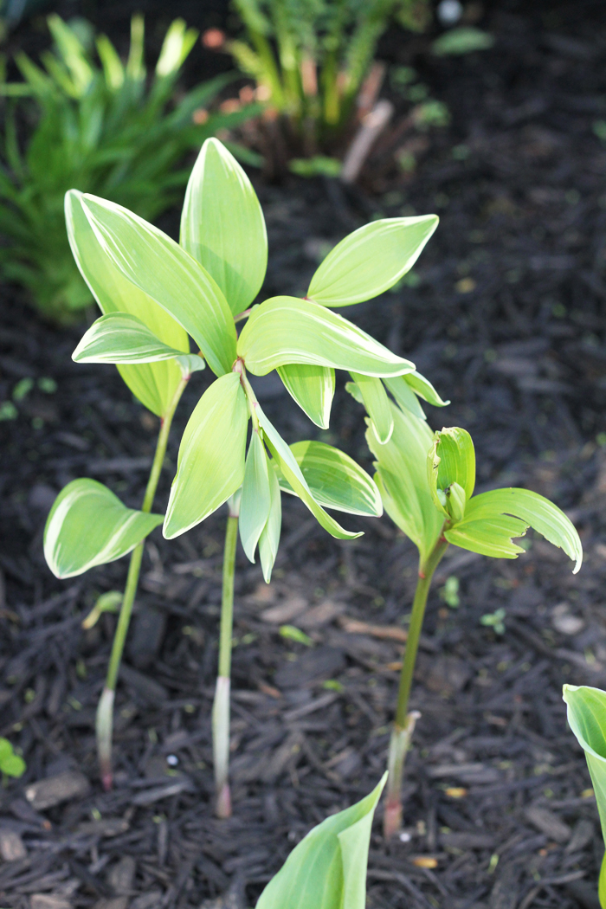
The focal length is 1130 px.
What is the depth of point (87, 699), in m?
0.680
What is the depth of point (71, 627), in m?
0.711
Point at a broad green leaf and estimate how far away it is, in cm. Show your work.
Pixel: (129, 302)
Endpoints: (66, 195), (170, 400)
Span in the image = √((170 − 66)² + (400 − 195)²) = 230 px
Physical span ≈ 11.0 cm
Depth = focal length × physical span ÷ span in the image = 1130 × 11.0 ÷ 230 = 54.0 cm
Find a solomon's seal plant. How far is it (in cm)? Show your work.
Pixel: (222, 416)
Endpoints: (108, 784), (235, 162)
Span in the image = √((235 − 108)² + (784 − 162)²) = 635 px
Physical span ≈ 28.3 cm
Depth = focal length × physical span ÷ span in the image = 1130 × 28.3 ÷ 635 = 50.4 cm
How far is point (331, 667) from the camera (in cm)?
70.8
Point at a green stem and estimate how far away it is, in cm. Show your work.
Pixel: (129, 602)
Endpoints: (104, 787), (187, 377)
Span in the image = √((187 − 104)² + (787 − 377)²) = 418 px
Physical span ≈ 22.3 cm
Depth = focal length × physical span ÷ span in the image = 1130 × 22.3 ÷ 418 = 60.3 cm
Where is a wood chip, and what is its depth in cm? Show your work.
Pixel: (57, 789)
Endpoints: (26, 798), (87, 780)
Span in the image = √((87 − 26)² + (798 − 780)²) = 64 px
Physical span ≈ 3.6 cm
Depth = focal length × physical span ÷ span in the image = 1130 × 3.6 ÷ 64 = 63.6 cm
